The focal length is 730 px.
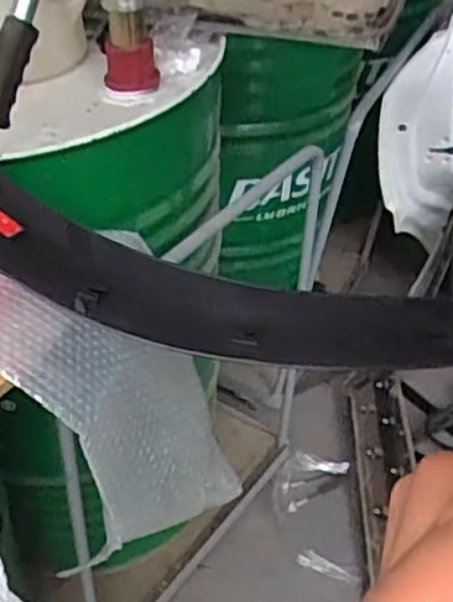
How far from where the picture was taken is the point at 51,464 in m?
1.107

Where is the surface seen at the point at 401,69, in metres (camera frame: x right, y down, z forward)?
(0.325, -0.431, 1.506)

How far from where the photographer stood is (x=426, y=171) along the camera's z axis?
1.737 metres

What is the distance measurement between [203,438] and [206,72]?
45.6 cm

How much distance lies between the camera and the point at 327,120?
64.44 inches

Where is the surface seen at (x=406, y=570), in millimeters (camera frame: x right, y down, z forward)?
(43, 66, 176)

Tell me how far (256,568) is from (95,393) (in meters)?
0.990

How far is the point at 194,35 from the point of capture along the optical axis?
0.972m

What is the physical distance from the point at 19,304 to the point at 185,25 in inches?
20.68

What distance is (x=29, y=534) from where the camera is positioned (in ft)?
3.972

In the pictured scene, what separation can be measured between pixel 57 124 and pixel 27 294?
31.6 cm

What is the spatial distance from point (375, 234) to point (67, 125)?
1.427 metres

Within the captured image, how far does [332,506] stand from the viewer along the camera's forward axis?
157.2cm

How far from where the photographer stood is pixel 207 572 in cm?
141.3

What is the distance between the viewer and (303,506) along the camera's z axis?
155.7 centimetres

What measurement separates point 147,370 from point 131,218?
0.815ft

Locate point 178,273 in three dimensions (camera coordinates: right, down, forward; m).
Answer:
(-0.040, -0.020, 0.594)

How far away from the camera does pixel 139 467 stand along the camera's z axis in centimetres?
64.3
